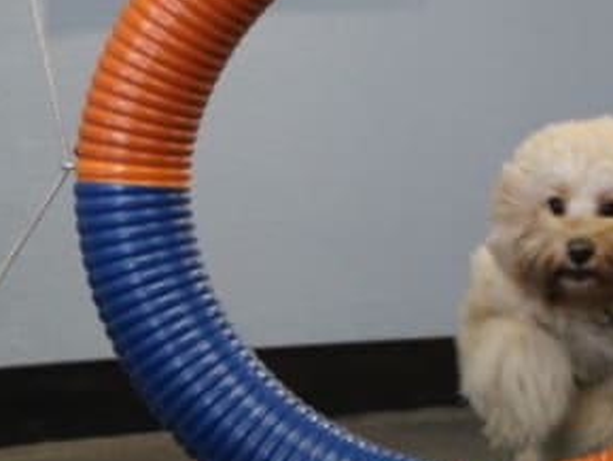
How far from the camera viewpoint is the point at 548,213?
2.77 meters

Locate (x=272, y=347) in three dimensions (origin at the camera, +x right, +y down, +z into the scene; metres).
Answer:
(-0.08, 0.26, 4.84)

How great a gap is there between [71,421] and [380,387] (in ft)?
2.93

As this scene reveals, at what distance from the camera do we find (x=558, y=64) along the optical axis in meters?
5.38

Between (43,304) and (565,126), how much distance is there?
1.84 m

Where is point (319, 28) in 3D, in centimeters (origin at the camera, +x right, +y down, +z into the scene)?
(3, -45, 486)

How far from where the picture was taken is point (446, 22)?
5116 millimetres

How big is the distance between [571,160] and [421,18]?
2.34 m

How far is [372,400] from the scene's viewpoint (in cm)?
509

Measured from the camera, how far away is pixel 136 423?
461 cm

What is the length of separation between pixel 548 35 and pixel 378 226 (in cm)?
71

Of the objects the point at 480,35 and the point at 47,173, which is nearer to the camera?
the point at 47,173

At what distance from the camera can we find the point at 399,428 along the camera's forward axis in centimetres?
493

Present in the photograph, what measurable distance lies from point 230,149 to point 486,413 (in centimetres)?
199

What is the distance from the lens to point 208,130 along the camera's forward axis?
4.68 metres

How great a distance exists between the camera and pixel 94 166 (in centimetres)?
241

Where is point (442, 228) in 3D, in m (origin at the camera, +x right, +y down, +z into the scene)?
(0.33, -0.01, 5.20)

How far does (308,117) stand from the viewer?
4.86 metres

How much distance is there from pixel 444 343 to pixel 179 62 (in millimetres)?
2924
